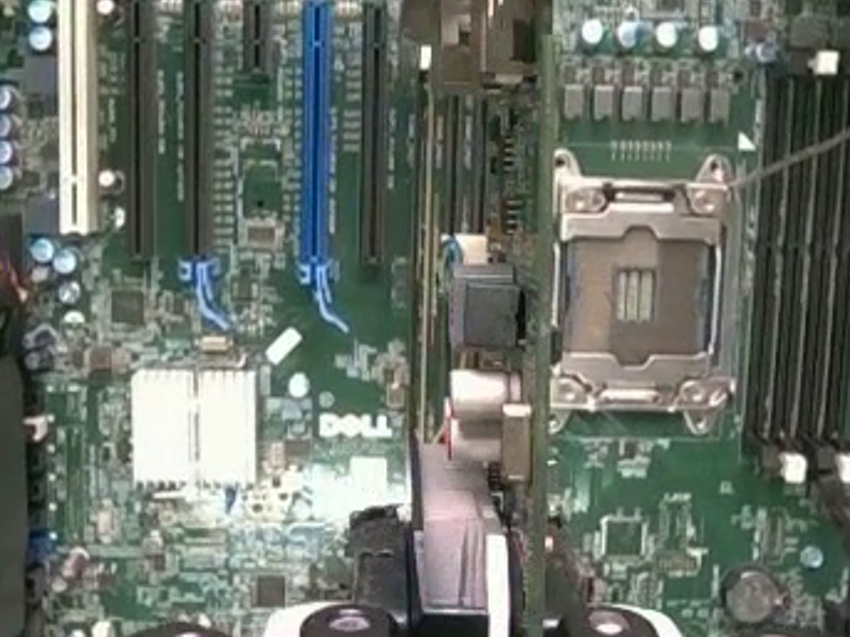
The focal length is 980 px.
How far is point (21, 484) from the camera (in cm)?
32.8
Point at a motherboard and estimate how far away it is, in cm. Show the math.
Location: (201, 117)
Opposite edges: (27, 268), (409, 263)
Span in pixels = sqrt((409 - 27)^2 + (268 - 263)^2) = 382 px
Physical span: about 13.5 cm
Distance from the camera = focal length * physical span / span in pixels = 980 * 13.5 / 382 = 34.6 cm
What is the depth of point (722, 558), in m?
0.369
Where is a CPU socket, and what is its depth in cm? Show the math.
Location: (648, 246)
Opposite edges: (640, 411), (647, 183)
Span in pixels = sqrt((647 - 640)^2 + (411 - 183)^2) = 228 px
Physical span: about 8.3 cm
Distance from the camera = focal length * physical span / span in pixels = 980 * 8.3 / 228 = 35.7 cm
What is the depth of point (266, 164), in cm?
34.6
